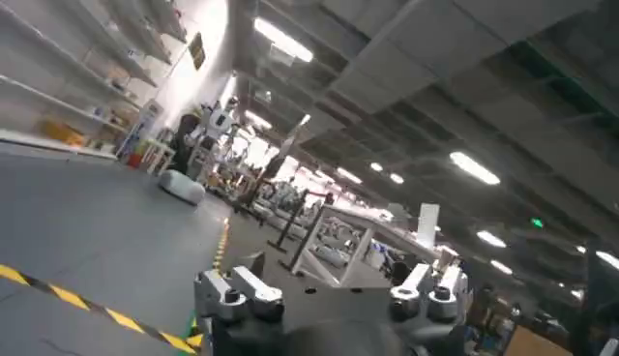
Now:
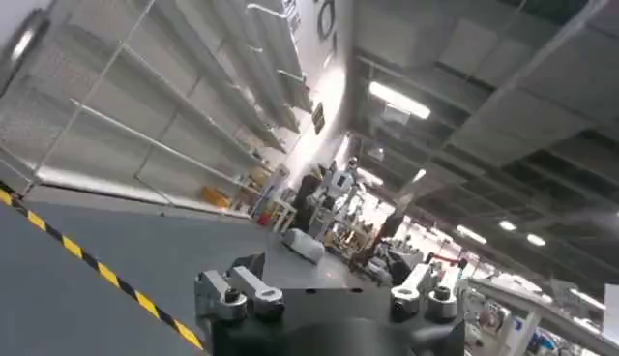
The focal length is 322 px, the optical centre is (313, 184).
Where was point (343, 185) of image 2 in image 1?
[223, 125]
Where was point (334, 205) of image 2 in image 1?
[213, 146]
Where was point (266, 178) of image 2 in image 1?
[134, 114]
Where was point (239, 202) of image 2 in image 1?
[100, 140]
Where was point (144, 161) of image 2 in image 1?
out of view
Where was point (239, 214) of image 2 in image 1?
[99, 153]
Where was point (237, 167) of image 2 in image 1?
[92, 99]
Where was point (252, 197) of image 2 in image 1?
[118, 136]
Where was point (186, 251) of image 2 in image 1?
[14, 190]
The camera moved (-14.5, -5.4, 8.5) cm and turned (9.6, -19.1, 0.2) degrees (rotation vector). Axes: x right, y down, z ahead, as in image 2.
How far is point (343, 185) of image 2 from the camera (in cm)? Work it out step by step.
Same point in image 1: (223, 125)
Lens distortion: small
With the camera's turn undone = (223, 125) rotated by (-9.6, 19.1, -0.2) degrees = (333, 181)
Parallax in x = 333 − 343 = -10 px
Pixels from centre = 333 − 313 = 20 px
Depth = (focal length × move right − pixels from centre × move ahead) ÷ parallax = (322 × (-14.5) − 20 × 8.5) ÷ (-10) = (-4669 − 170) ÷ (-10) = -4839 ÷ (-10) = 483.9 cm
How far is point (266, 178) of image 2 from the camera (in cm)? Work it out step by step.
Same point in image 1: (134, 114)
Lens distortion: small
With the camera's turn undone = (134, 114) rotated by (-9.6, 19.1, -0.2) degrees = (259, 174)
Parallax in x = 259 − 266 = -7 px, too small to triangulate
Depth by eye ≈ 474.0 cm
